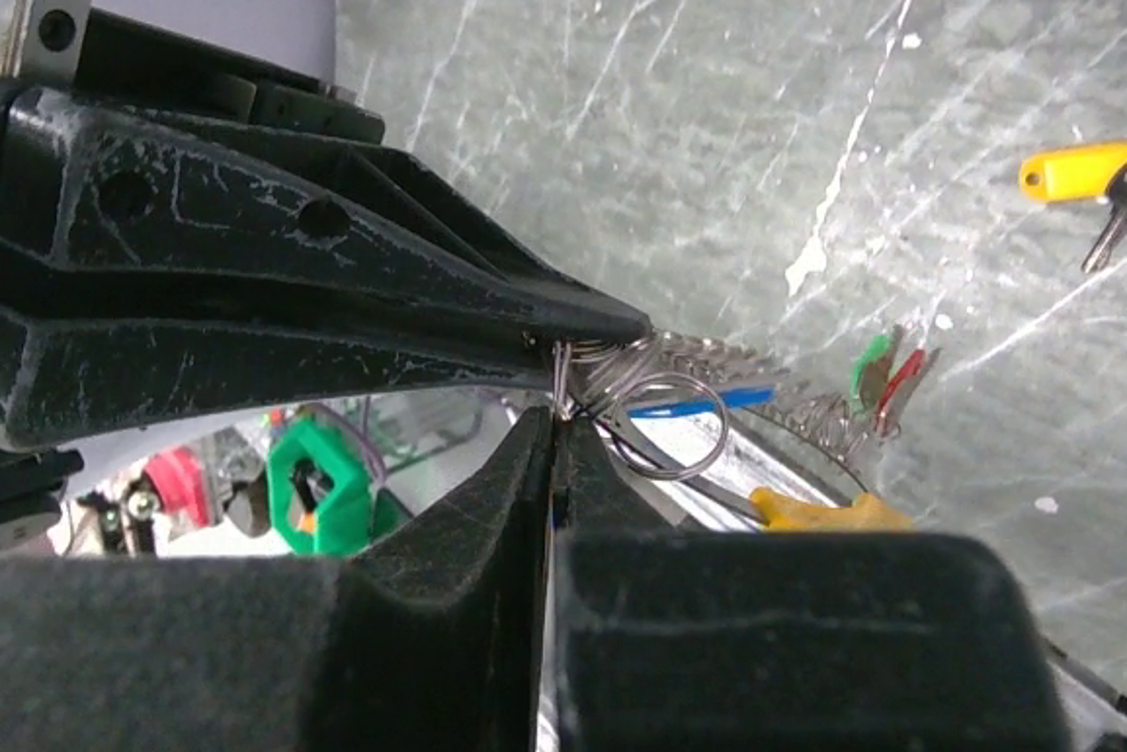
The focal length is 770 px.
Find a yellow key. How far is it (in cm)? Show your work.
Pixel: (1065, 174)
Edges: (1082, 147), (1089, 198)
Size in pixels = sqrt((1089 - 1082)^2 + (198 - 147)^2) = 51 px
Physical size ≈ 2.2 cm
Depth = focal length * physical size / size in pixels = 770 * 2.2 / 51 = 33.2 cm
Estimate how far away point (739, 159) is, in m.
0.456
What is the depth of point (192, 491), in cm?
144.8
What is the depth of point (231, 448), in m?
1.332
